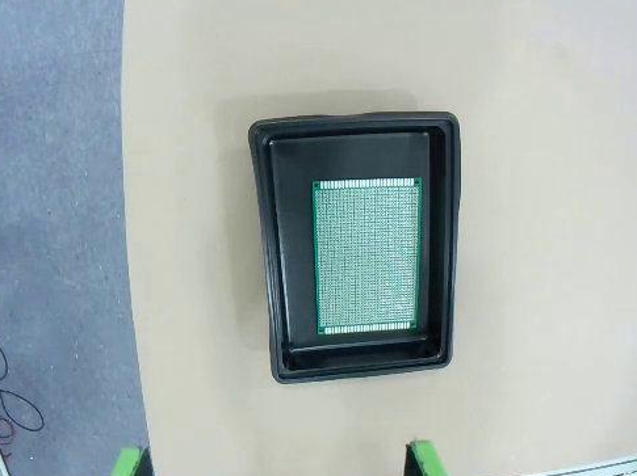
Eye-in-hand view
I'd like the distance from the camera to the green board located at (367, 218). A rough figure will do.
=> Approx. 0.34 m
Tell me if the green board located at (367, 218) would slide into a 0.04 m opening without touching the sides. Return a boolean.
=> False
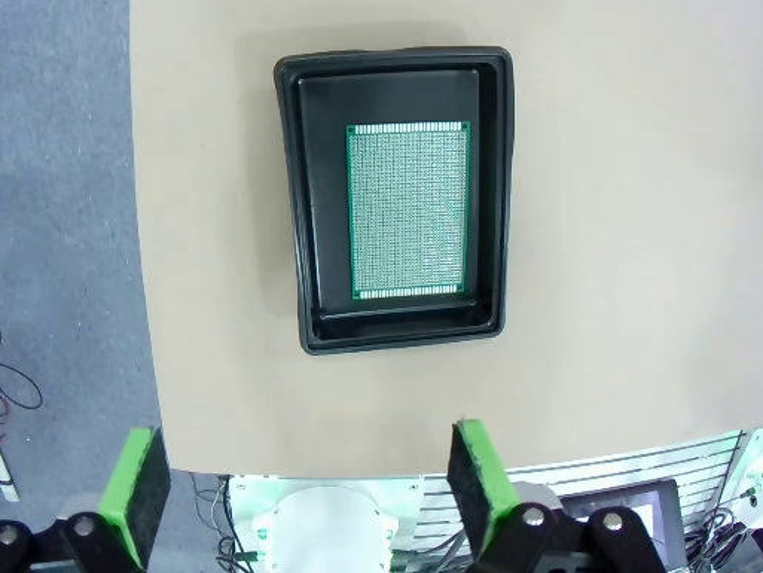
I'd like the distance from the camera to the green board located at (408, 167). A rough figure will do.
=> Approx. 0.34 m
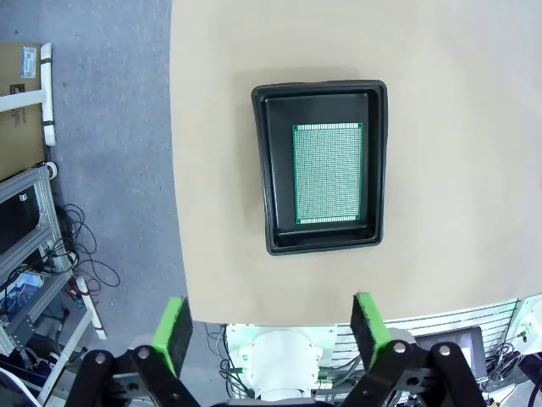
I'd like the distance from the camera to the green board located at (328, 150). A rough figure will do.
=> Approx. 0.34 m
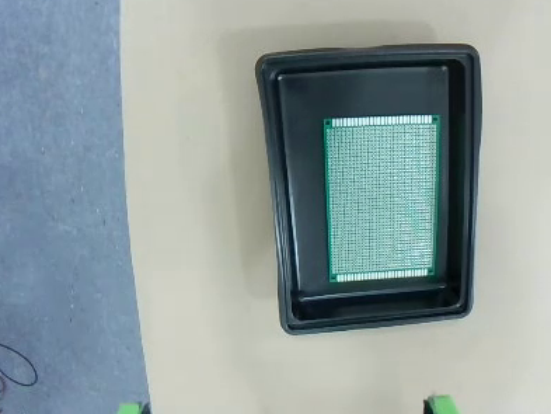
I'd like the distance from the camera to the green board located at (382, 160). A rough figure will do.
=> Approx. 0.34 m
